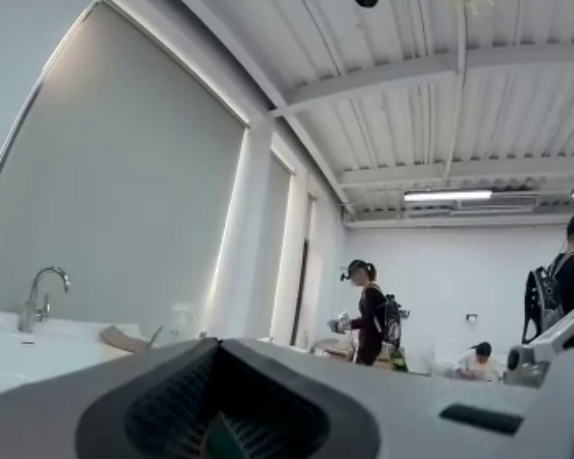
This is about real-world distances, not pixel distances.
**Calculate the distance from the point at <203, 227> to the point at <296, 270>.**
Around 1.44 meters

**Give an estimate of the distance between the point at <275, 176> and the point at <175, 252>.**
Around 1.53 meters

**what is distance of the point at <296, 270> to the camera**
Around 2.83 meters

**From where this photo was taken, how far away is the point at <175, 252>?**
Around 1.43 meters

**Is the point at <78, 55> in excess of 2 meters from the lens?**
No

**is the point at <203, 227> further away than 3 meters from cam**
No

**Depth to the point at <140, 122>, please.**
Around 1.16 meters

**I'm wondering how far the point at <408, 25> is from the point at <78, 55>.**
Around 2.09 meters

